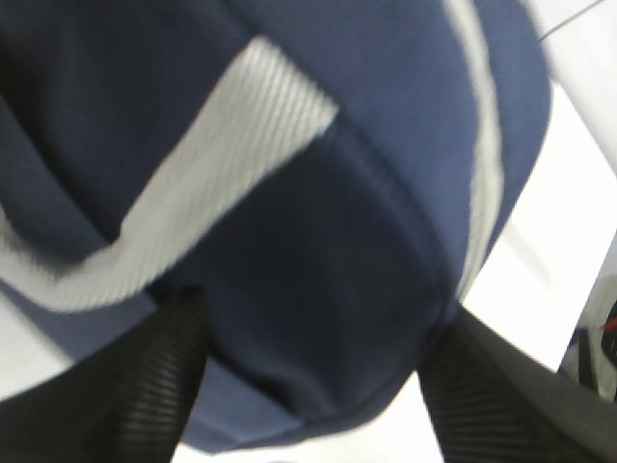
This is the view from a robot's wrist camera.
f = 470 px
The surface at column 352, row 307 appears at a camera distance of 0.104 meters.
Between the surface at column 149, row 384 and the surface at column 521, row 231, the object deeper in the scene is the surface at column 521, row 231.
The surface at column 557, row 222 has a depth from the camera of 0.546 meters.
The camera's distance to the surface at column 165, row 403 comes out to 0.091 meters.
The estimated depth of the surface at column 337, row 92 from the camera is 0.085 meters.
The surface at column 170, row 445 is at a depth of 0.096 meters.
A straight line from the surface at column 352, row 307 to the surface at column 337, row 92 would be 0.047 meters long.
